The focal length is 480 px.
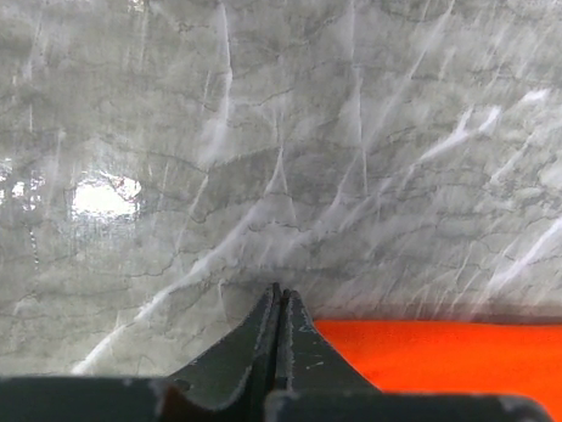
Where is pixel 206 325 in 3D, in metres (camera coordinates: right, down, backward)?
(-0.024, 0.037, -0.152)

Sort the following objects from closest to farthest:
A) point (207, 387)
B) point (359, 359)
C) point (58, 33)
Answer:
point (207, 387)
point (58, 33)
point (359, 359)

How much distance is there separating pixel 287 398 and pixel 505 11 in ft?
0.427

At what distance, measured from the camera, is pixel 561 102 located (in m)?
0.139

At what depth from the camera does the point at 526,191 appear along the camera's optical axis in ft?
0.490

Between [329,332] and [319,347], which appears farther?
[329,332]

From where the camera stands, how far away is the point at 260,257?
0.477 ft

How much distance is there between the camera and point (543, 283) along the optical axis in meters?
0.165

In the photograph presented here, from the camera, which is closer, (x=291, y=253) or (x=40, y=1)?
(x=40, y=1)

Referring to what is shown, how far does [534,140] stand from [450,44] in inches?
1.65

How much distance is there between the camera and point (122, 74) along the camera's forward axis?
0.121 meters

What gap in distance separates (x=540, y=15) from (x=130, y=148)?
116mm

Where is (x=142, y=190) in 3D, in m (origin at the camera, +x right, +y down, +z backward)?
(-0.038, -0.005, -0.132)

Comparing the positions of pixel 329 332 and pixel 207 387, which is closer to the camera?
pixel 207 387

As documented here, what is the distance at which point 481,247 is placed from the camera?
0.155 meters

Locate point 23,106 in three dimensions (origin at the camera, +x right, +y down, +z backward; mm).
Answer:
(-63, -25, -121)

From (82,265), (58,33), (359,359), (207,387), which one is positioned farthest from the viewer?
(359,359)

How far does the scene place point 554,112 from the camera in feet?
0.460

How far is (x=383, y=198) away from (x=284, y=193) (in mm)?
31

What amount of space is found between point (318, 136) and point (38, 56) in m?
0.071

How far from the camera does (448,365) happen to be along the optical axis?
0.538 ft

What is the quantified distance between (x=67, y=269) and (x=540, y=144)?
0.146 meters

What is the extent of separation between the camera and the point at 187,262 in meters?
0.142
